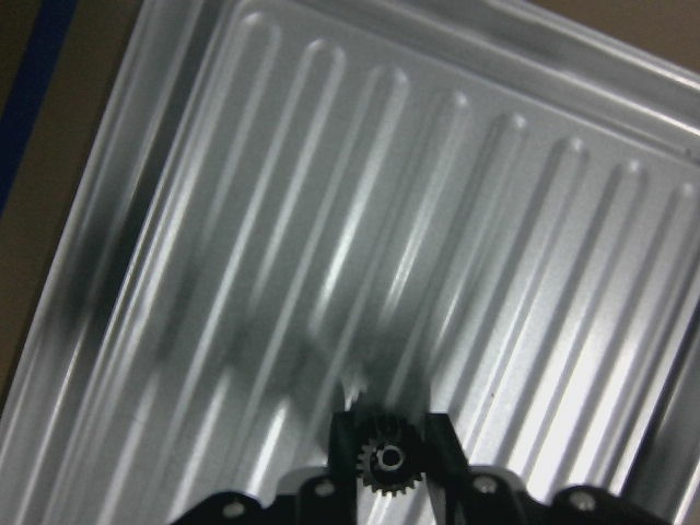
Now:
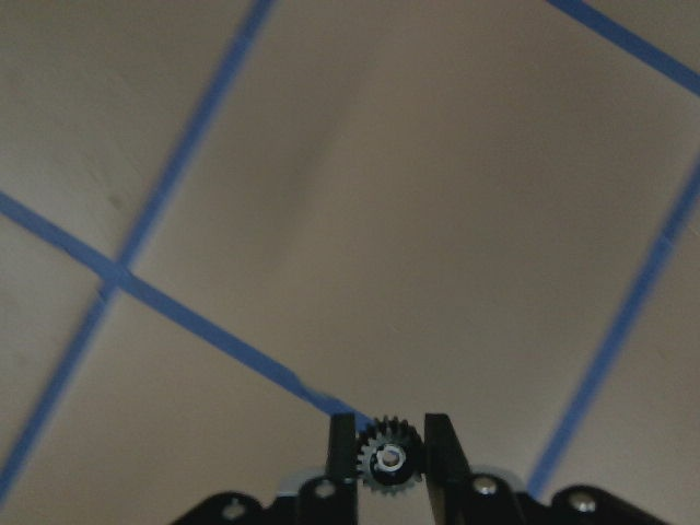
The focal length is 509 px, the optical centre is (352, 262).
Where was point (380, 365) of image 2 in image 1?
out of view
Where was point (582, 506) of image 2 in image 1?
on the gripper
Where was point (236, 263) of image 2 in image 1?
out of view
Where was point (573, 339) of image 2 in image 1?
out of view
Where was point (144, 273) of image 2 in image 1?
out of view
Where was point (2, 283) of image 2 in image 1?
out of view
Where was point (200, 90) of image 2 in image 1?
out of view
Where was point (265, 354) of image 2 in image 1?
out of view
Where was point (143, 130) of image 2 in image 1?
out of view
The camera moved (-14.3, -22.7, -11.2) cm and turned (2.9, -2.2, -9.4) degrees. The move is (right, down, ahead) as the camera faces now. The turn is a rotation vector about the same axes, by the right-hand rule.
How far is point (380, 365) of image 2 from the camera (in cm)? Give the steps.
Match in image 1: out of view, so can't triangulate
Depth ≈ 26.9 cm
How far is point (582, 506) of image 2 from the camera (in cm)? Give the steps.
Match in image 1: it moves with the camera, so can't triangulate
Depth ≈ 10.2 cm
